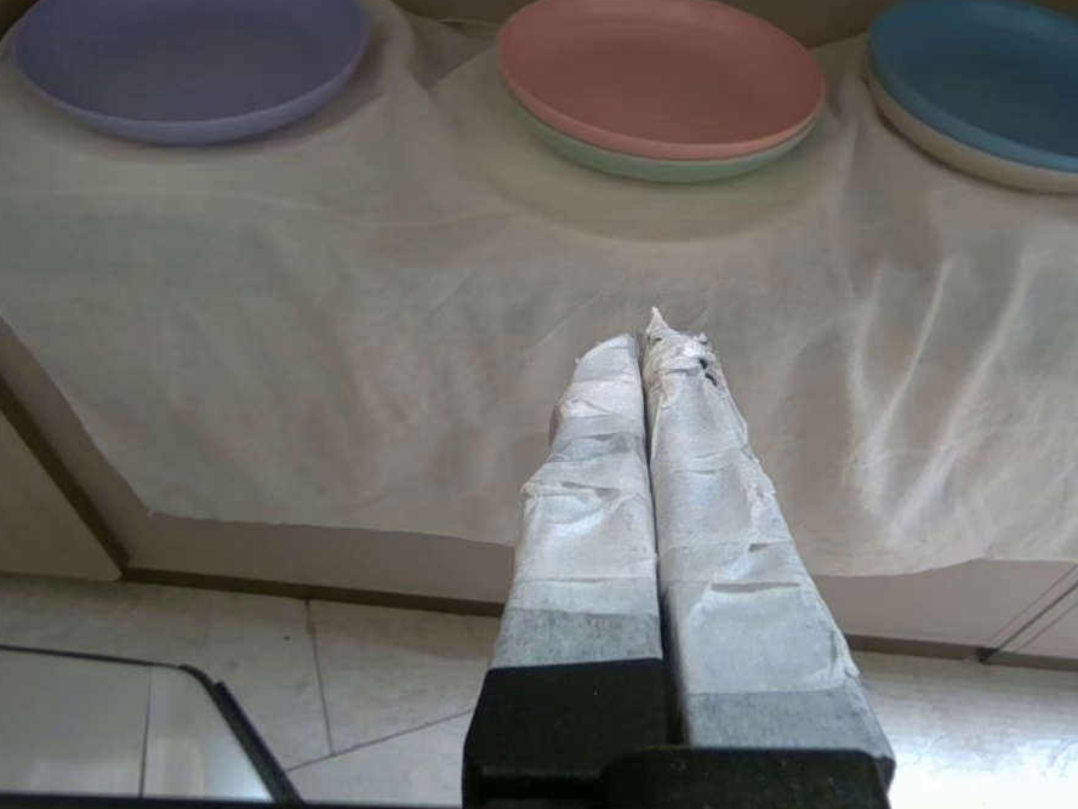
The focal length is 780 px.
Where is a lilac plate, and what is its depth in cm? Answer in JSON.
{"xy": [190, 44], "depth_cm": 49.6}
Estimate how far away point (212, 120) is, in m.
0.41
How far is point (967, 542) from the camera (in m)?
0.54
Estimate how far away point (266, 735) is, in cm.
67.6
